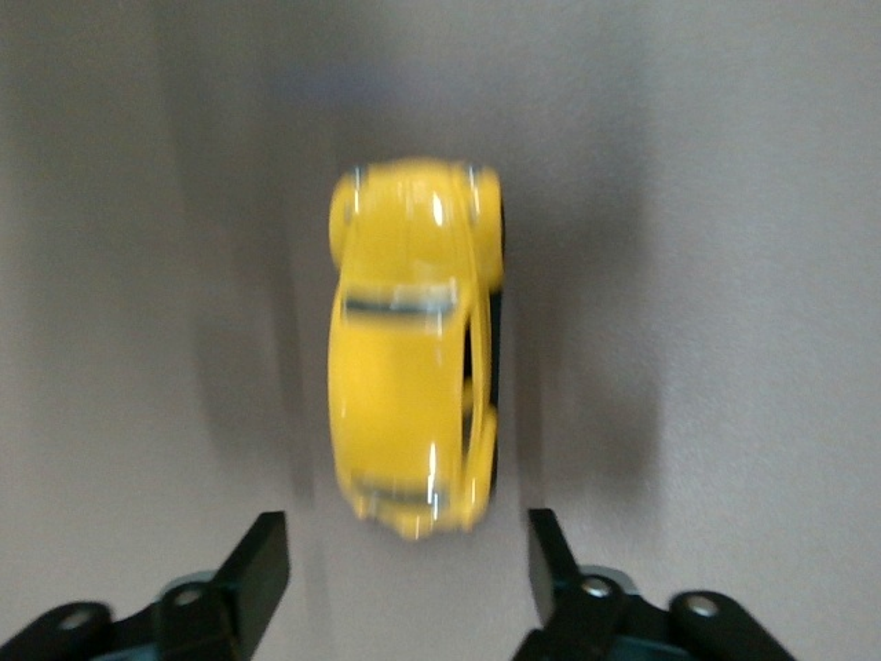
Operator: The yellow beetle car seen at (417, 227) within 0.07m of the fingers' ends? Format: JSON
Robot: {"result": false}
